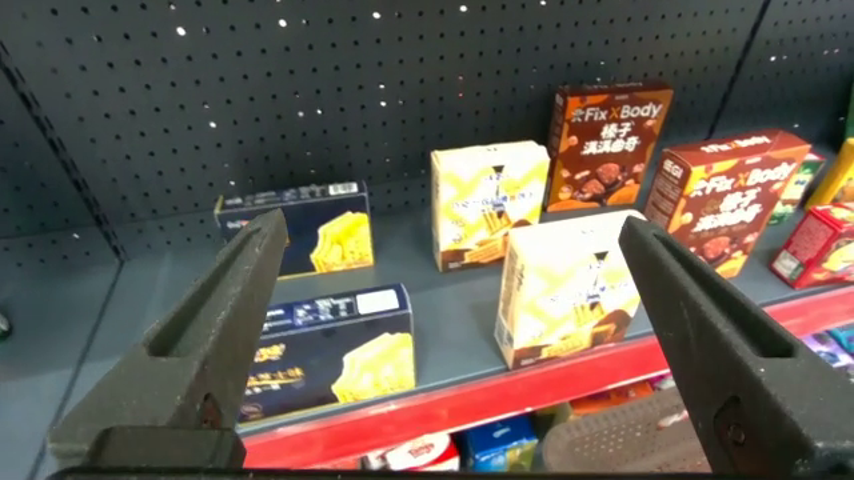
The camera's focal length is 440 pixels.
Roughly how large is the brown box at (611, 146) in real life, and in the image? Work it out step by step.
Physical size ≈ 14.8 cm
Edges: (550, 143), (653, 149)
Apparent size = √((653 - 550)² + (149 - 143)²) = 103 px
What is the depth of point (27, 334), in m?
0.477
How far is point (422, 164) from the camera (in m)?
0.616
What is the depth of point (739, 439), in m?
0.075
